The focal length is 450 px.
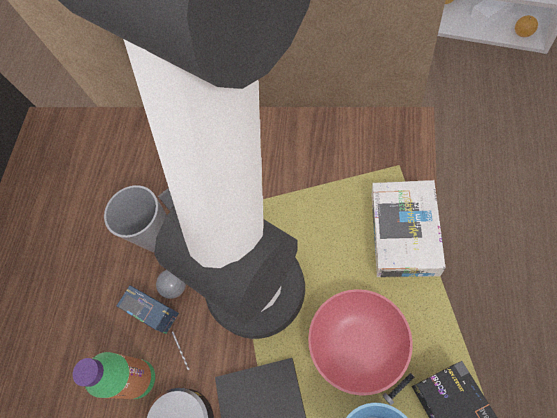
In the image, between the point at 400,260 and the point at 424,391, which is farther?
the point at 400,260

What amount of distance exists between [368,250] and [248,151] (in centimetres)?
37.0

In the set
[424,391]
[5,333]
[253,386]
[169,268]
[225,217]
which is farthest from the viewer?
[5,333]

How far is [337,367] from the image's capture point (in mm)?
589

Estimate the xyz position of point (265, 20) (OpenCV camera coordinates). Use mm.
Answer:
(-7, -100, 240)

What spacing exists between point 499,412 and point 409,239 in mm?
964

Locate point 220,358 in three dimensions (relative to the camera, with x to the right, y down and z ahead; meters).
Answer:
(-0.081, 0.207, 0.628)

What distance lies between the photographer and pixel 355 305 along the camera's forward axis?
0.610 meters

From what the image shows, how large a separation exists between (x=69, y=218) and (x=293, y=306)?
0.415 meters

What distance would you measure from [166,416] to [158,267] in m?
0.215

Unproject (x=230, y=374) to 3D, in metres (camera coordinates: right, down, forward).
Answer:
(-0.064, 0.222, 0.608)

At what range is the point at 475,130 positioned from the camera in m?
1.639

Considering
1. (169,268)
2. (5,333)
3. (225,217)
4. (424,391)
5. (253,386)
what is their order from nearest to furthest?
1. (225,217)
2. (169,268)
3. (424,391)
4. (253,386)
5. (5,333)

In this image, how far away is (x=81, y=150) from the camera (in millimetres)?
809

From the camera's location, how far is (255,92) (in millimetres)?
305

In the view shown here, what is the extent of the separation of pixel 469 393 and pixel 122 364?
1.344 feet

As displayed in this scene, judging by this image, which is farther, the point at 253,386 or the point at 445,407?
the point at 253,386

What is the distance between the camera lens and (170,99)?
10.87 inches

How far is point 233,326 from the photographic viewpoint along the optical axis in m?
0.606

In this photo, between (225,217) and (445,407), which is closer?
(225,217)

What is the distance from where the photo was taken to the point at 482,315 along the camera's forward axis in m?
1.385

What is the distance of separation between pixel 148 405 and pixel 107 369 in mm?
122

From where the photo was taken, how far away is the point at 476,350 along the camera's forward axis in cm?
134.9
